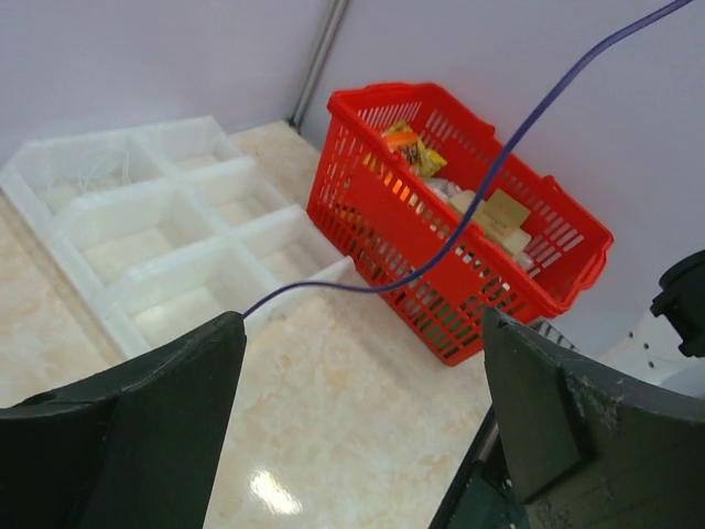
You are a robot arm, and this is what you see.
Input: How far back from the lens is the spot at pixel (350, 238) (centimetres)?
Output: 73 centimetres.
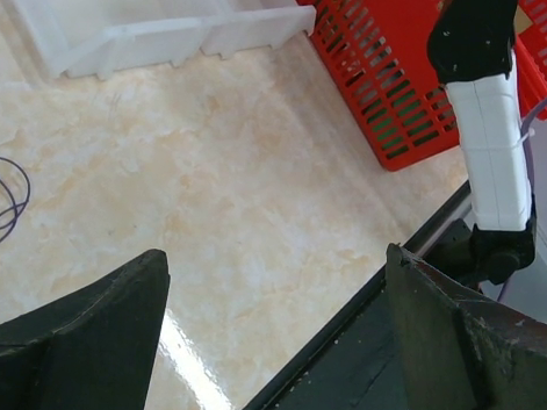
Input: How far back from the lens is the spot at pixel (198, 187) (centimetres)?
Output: 47 centimetres.
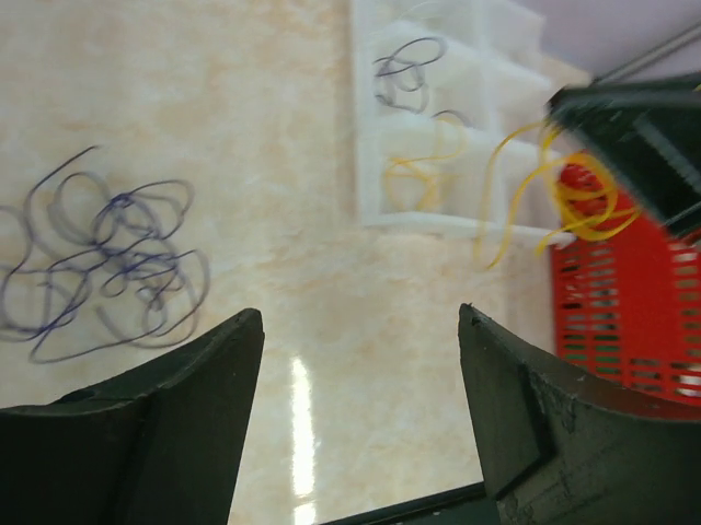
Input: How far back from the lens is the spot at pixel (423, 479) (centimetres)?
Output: 51 centimetres.
